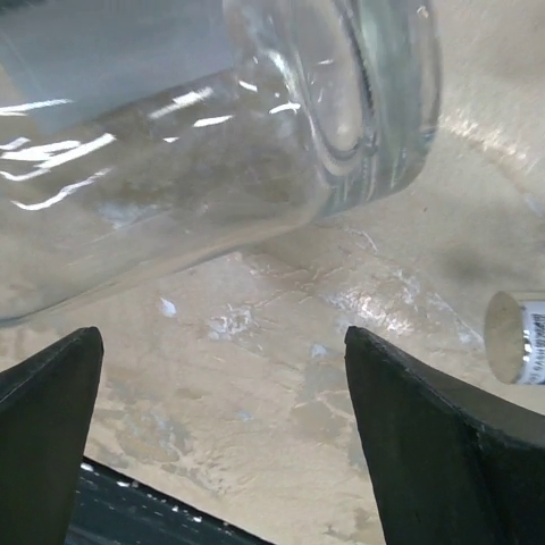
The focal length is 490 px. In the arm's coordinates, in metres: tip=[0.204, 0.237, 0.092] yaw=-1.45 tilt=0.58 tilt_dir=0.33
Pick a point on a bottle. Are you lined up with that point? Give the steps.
Bottle: at (81, 142)
Where the gripper would land: (246, 287)
Gap right in the image: about -0.073 m
Gap up in the image: about 0.066 m
Image right, in the arm's axes = (cos(yaw), sin(yaw)) = (cos(-1.45), sin(-1.45)) = (0.121, -0.993)
Image up, in the arm's axes = (-sin(yaw), cos(yaw)) = (0.993, 0.121)
Move = gap right * image right + gap up * image up = -0.073 * (0.121, -0.993) + 0.066 * (0.993, 0.121) = (0.057, 0.080) m
Goal = tip + move = (0.204, 0.237) + (0.057, 0.080) = (0.261, 0.317) m
Length of the move = sqrt(0.057^2 + 0.080^2) = 0.098 m
Lined up (within 0.02 m)? 0.098 >= 0.02, so no
